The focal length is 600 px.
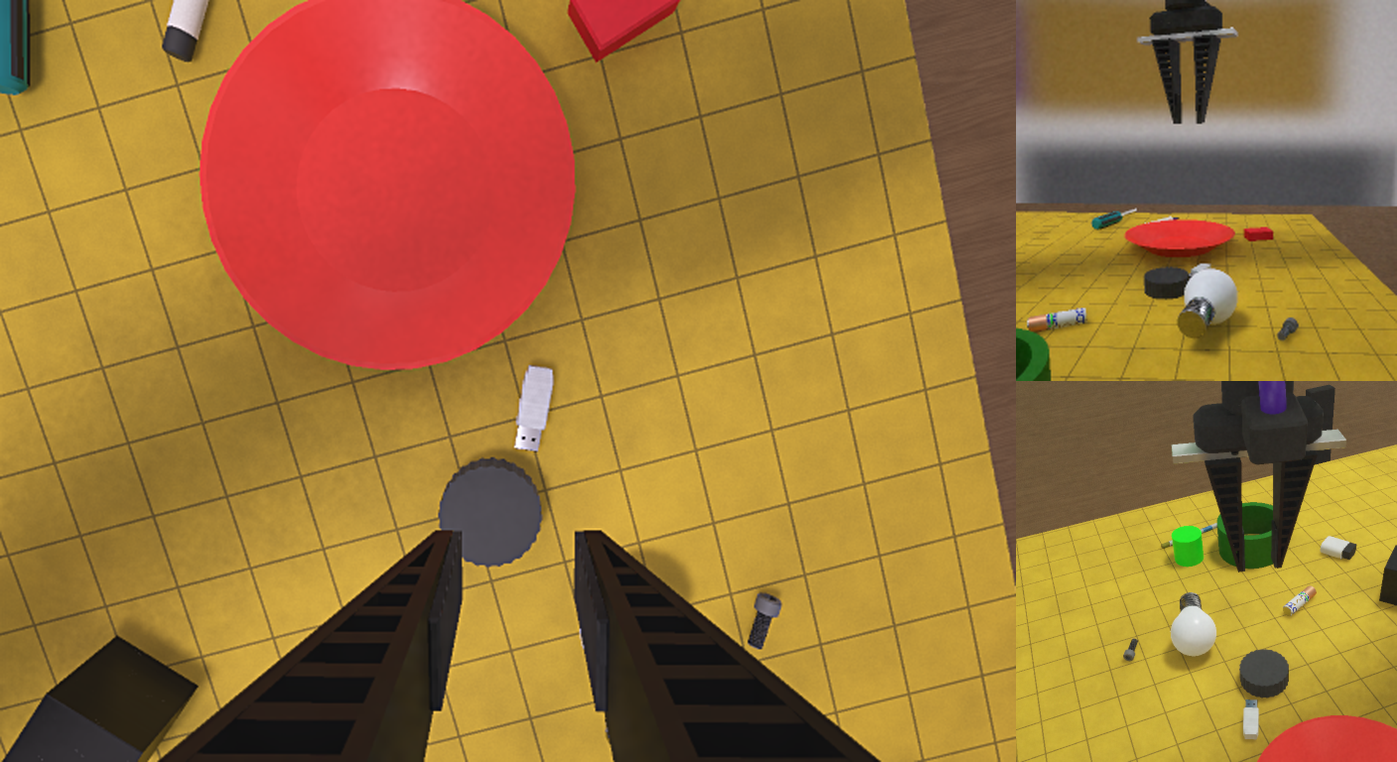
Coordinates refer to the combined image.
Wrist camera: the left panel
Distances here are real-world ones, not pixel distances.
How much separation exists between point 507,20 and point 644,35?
0.221ft

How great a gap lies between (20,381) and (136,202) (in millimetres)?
112

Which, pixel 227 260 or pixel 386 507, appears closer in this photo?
pixel 227 260

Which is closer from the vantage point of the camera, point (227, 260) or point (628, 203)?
point (227, 260)

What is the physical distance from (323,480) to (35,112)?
0.749 feet

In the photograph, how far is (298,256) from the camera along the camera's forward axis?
29.6 centimetres

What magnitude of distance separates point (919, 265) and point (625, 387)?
0.526 ft

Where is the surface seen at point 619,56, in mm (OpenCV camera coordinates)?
(54, -158, 294)

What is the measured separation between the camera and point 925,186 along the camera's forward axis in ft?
0.986

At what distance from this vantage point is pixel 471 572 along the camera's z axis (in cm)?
32.1

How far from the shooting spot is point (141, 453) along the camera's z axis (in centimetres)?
31.4

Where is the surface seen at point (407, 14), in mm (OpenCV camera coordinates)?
(-46, -166, 273)

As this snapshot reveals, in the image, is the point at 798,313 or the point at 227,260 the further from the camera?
the point at 798,313

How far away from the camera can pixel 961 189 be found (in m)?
1.069

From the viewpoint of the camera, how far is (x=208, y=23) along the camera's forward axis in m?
0.292

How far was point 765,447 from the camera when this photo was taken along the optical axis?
12.38 inches

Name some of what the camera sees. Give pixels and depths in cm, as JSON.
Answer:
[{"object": "bolt", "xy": [764, 617], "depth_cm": 31.5}, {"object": "cap", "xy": [490, 511], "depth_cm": 29.9}, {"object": "USB stick", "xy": [534, 407], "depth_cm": 30.2}, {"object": "plate", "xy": [387, 178], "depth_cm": 29.6}, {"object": "block", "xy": [614, 21], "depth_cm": 27.7}]

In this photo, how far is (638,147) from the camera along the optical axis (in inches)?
11.75
